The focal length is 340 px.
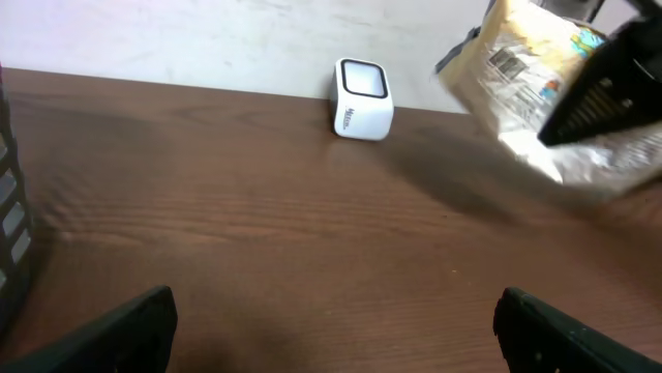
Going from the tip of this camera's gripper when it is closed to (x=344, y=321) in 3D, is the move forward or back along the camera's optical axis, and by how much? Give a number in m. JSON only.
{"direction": "forward", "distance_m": 0.173}

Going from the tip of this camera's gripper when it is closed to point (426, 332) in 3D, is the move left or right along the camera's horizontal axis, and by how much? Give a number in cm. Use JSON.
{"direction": "right", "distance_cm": 7.8}

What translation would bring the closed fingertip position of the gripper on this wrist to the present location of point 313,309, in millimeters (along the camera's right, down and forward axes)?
(-15, 65, 176)

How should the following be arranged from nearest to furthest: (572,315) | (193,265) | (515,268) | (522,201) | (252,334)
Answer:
(252,334)
(193,265)
(572,315)
(515,268)
(522,201)

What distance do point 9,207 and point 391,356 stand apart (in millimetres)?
262

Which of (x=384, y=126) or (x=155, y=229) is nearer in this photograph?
(x=155, y=229)

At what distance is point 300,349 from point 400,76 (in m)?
0.53

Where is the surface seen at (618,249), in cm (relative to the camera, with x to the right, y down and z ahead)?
(37.3, 8.1, 43.5)

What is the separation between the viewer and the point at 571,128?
282mm

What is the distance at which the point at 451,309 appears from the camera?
0.984 ft

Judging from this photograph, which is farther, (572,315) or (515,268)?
(515,268)

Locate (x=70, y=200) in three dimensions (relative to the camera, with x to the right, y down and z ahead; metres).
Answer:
(-0.241, 0.012, 0.305)

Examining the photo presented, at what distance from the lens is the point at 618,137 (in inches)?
10.75

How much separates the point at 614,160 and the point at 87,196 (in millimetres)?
474

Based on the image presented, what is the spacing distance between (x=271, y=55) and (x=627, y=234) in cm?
59.5

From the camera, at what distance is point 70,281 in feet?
0.80

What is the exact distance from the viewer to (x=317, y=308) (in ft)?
0.90

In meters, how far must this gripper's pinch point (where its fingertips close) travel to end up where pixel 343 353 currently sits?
0.18

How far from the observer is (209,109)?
0.50 m

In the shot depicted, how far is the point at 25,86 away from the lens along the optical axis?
1.445 ft

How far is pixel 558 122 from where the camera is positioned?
286 mm

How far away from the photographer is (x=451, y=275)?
33.4cm

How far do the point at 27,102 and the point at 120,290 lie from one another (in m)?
0.33

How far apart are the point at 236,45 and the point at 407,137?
0.31 meters

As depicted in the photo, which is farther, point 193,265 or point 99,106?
point 99,106

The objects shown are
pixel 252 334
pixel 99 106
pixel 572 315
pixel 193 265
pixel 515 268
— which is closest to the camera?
pixel 252 334

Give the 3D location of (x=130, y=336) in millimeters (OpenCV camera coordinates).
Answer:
(-47, 34, 77)
